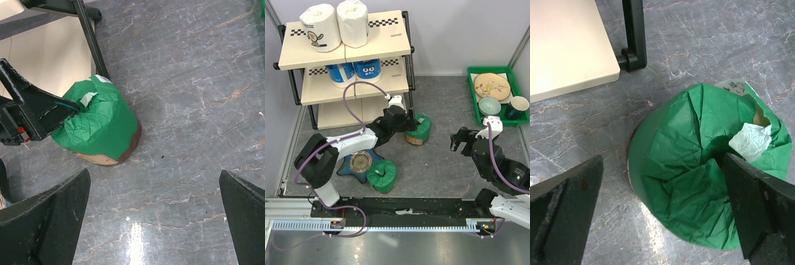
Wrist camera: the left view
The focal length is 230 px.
**The green roll located at column 95, row 125 within 0.5 metres of the fingers' ends? Answer yes or no.**
Yes.

